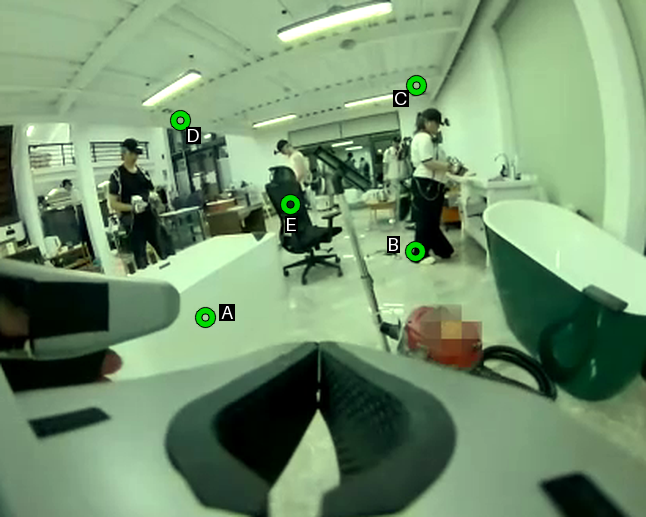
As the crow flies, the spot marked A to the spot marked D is 474 cm.
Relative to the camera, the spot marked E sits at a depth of 212 cm.
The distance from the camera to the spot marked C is 400 cm.
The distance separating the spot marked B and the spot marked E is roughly 137 cm.
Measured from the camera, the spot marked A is 125 cm away.
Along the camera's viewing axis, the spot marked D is 396 cm out.
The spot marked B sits 241 cm from the camera.
